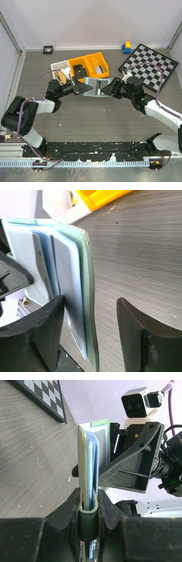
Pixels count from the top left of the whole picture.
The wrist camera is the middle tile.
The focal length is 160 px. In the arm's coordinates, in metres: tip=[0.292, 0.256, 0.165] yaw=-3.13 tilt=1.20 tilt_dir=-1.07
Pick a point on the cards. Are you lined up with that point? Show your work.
Cards: at (66, 274)
Where the gripper would land if lowered straight down: (167, 298)
Gap right in the image: about 0.009 m, after correcting for the viewing angle (in raw pixels, the point is left of the landing spot)
Gap up in the image: about 0.020 m
Image right, in the arm's axes = (cos(yaw), sin(yaw)) = (cos(-3.13), sin(-3.13)) = (-1.000, -0.012)
Image up, in the arm's axes = (-sin(yaw), cos(yaw)) = (0.012, -1.000)
Move = gap right * image right + gap up * image up = 0.009 * (-1.000, -0.012) + 0.020 * (0.012, -1.000) = (-0.009, -0.020) m
Goal = tip + move = (0.292, 0.256) + (-0.009, -0.020) = (0.283, 0.236) m
Length of the move = sqrt((-0.009)^2 + (-0.020)^2) = 0.022 m
Lined up (within 0.02 m)? 0.022 >= 0.02, so no
